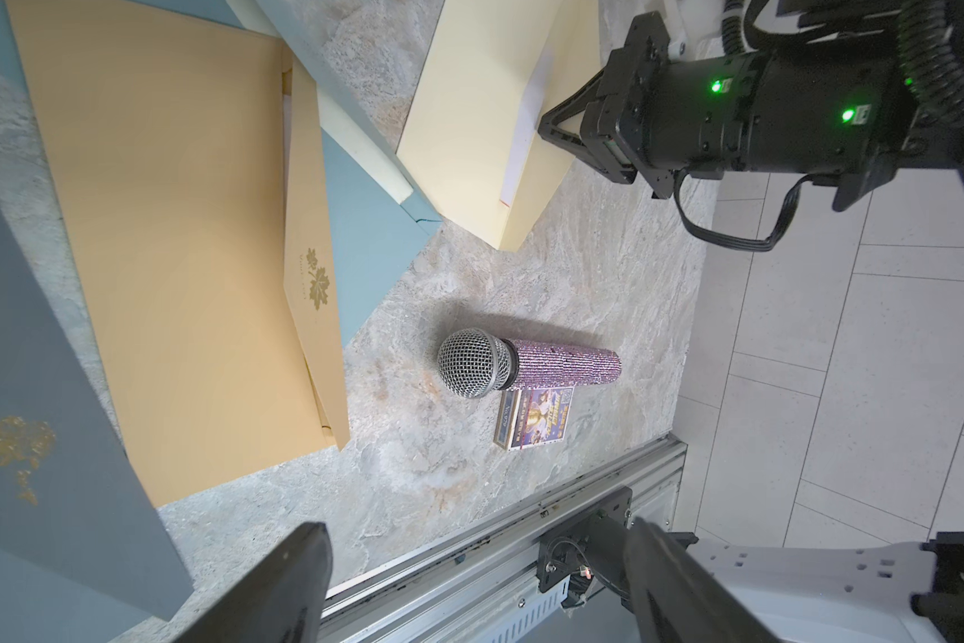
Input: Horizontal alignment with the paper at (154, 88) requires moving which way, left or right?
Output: Left.
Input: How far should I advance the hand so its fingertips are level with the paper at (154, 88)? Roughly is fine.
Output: Approx. 5 in.
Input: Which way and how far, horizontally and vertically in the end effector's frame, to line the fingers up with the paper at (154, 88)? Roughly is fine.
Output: Left 6 in / up 4 in.
